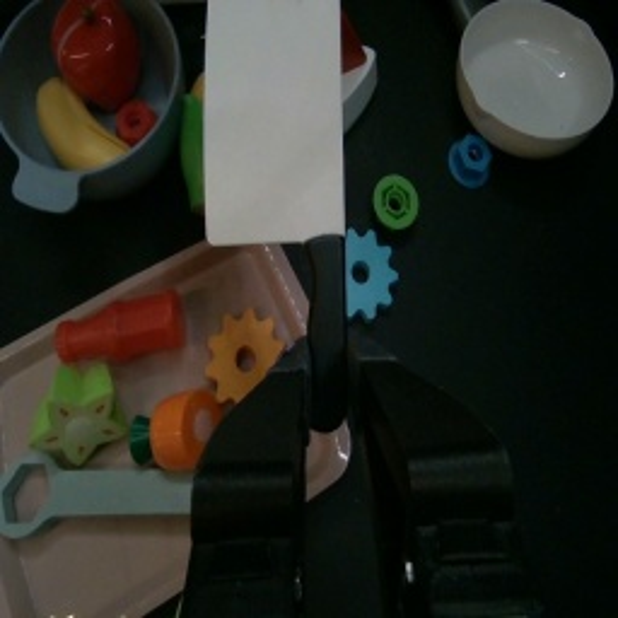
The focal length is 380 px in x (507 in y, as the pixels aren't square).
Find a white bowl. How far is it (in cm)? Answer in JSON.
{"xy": [539, 73], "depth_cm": 33.2}
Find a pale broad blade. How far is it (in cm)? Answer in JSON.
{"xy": [266, 117], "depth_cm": 11.6}
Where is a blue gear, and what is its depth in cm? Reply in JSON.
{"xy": [365, 271], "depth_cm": 29.3}
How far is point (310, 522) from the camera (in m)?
0.24
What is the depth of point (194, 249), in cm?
28.1
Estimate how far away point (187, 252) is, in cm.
28.0
